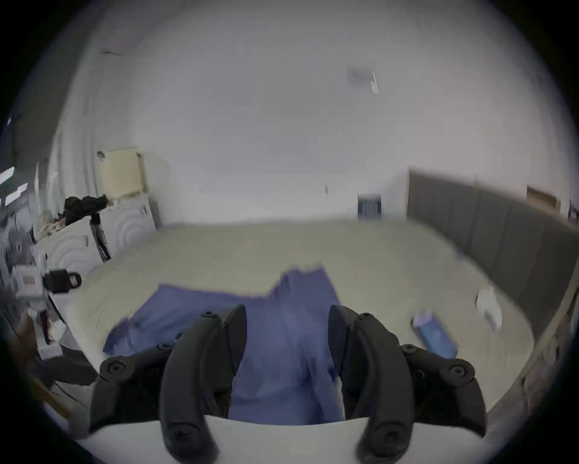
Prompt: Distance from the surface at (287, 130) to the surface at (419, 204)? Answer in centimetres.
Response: 99.9 cm

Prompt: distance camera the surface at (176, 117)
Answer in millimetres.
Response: 1105 mm

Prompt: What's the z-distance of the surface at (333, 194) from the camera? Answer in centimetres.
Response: 114.2 cm

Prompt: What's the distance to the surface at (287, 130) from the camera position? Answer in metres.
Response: 1.056 m

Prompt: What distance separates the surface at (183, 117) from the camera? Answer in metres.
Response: 1.103 m

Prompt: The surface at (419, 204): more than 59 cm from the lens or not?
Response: yes

